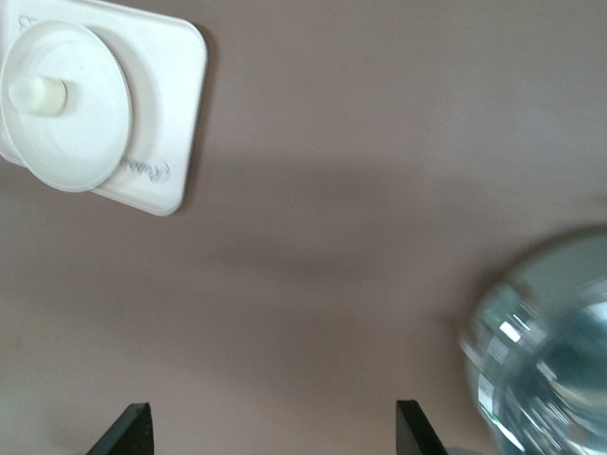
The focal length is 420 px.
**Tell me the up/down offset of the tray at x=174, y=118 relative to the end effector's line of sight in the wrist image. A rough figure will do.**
up 18 centimetres

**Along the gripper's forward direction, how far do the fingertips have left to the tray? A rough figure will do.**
around 34 centimetres

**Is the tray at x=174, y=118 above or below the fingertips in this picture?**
above

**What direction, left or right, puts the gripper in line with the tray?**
left

